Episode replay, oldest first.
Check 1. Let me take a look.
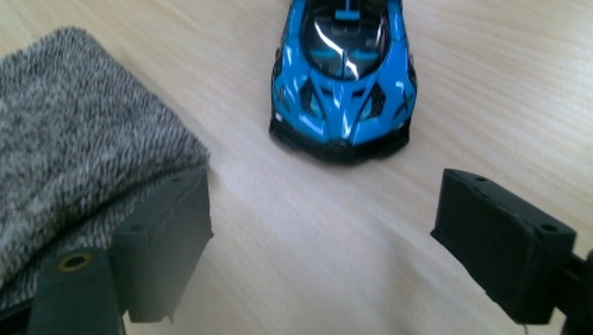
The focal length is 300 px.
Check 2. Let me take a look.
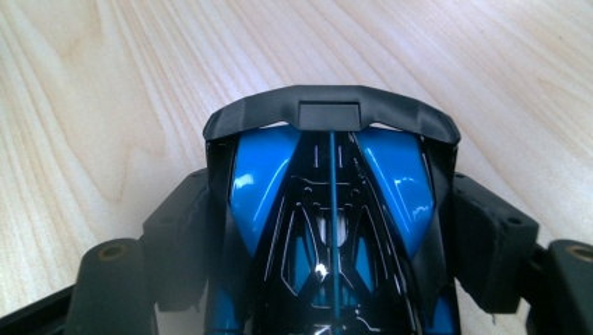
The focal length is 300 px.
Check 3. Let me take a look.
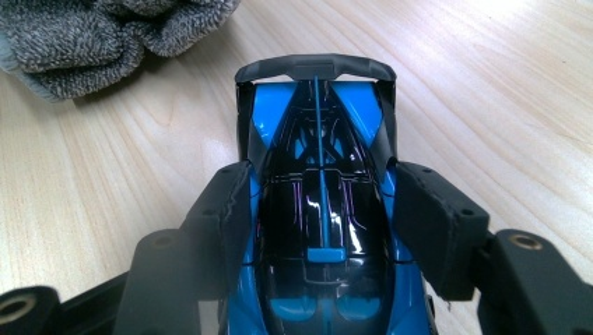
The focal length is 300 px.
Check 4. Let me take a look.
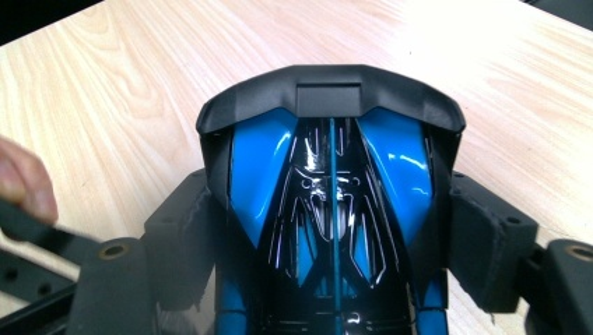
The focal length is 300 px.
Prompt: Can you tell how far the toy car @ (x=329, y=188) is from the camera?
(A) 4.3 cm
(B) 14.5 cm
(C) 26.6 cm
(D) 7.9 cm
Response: (D) 7.9 cm

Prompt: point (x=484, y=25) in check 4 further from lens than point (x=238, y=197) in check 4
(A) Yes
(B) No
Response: (A) Yes

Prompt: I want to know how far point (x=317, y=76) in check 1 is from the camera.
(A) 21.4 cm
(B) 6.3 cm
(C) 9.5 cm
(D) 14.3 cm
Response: (D) 14.3 cm

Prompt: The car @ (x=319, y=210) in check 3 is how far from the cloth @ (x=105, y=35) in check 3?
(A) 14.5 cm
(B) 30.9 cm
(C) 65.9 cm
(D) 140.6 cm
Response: (A) 14.5 cm

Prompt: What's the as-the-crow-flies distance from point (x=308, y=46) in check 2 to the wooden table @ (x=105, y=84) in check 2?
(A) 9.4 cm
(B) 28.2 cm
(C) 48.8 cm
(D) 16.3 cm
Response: (A) 9.4 cm

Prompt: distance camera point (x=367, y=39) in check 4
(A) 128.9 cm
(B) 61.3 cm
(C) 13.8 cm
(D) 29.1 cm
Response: (D) 29.1 cm

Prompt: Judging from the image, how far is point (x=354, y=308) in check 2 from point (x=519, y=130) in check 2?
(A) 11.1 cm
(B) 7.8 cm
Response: (A) 11.1 cm

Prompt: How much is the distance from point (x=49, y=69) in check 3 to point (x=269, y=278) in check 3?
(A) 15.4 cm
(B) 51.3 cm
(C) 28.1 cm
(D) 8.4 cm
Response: (A) 15.4 cm

